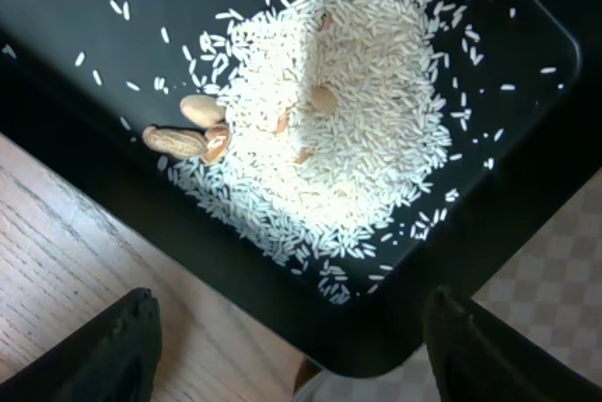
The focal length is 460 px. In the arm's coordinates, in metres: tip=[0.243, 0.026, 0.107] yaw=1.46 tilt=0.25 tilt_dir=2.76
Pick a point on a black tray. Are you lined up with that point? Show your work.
Black tray: at (588, 28)
Going straight down, the gripper lands at: (270, 171)
Offset right in the picture ≈ 0.135 m
Offset up in the picture ≈ 0.064 m
Picture right, in the arm's axes = (cos(yaw), sin(yaw)) = (cos(1.46), sin(1.46)) = (0.111, 0.994)
Picture up, in the arm's axes = (-sin(yaw), cos(yaw)) = (-0.994, 0.111)
Move = offset right × picture right + offset up × picture up = 0.135 × (0.111, 0.994) + 0.064 × (-0.994, 0.111) = (-0.049, 0.141) m
Target = tip + move = (0.243, 0.026) + (-0.049, 0.141) = (0.194, 0.167) m
Distance to move = √((-0.049)² + 0.141²) = 0.149 m
Lined up (within 0.02 m)? 0.149 ≥ 0.02, so no
